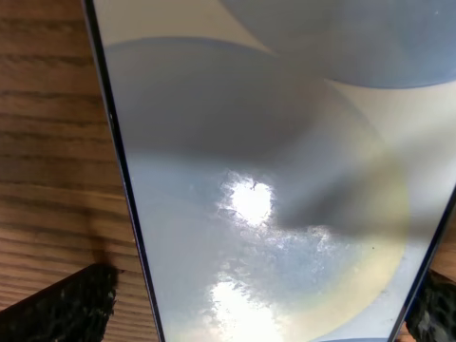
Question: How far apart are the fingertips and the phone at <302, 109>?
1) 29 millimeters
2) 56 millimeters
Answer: 2) 56 millimeters

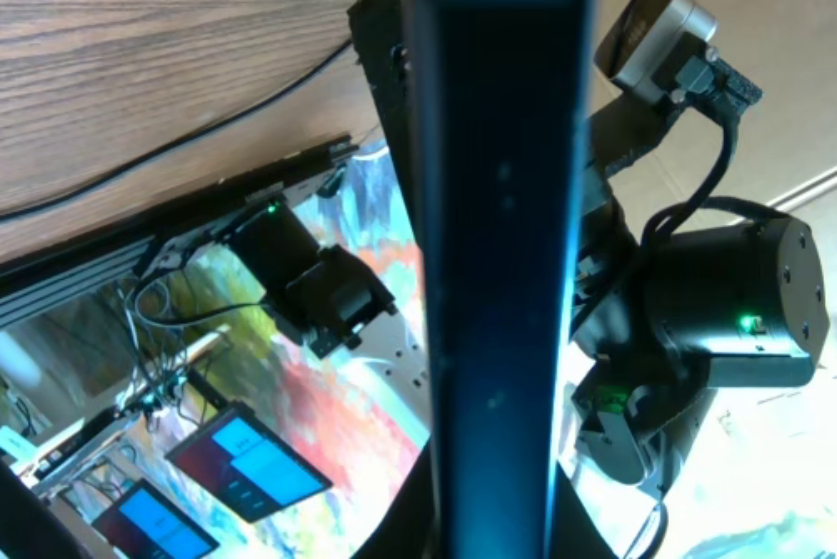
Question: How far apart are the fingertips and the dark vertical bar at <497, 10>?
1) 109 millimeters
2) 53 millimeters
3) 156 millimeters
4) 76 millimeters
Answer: 4) 76 millimeters

